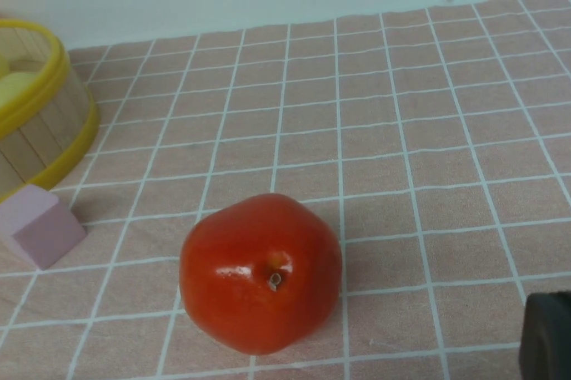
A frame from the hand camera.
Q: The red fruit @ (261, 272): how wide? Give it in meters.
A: 0.077 meters
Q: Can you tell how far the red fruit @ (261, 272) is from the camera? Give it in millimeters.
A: 216 millimeters
